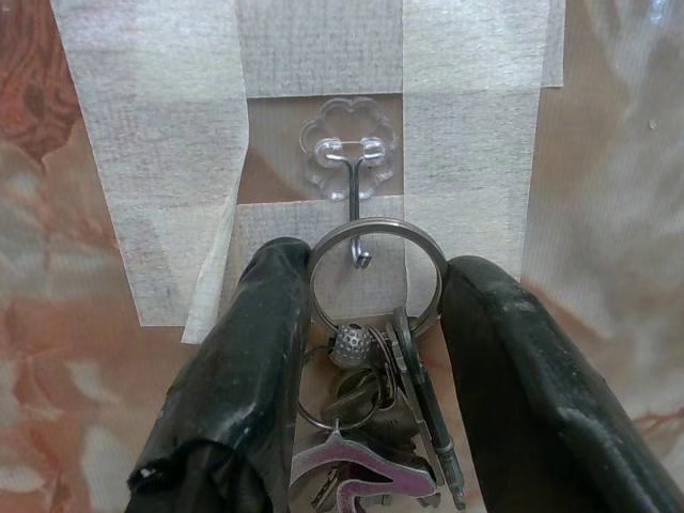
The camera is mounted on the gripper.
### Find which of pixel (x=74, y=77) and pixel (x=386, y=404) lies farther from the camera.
Pixel (x=386, y=404)

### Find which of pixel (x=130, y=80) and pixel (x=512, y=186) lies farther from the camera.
Pixel (x=512, y=186)

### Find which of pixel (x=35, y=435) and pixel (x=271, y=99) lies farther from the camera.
Pixel (x=35, y=435)

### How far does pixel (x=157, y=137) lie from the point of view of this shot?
9.2 centimetres

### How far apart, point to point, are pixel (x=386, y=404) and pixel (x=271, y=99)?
8.0 centimetres

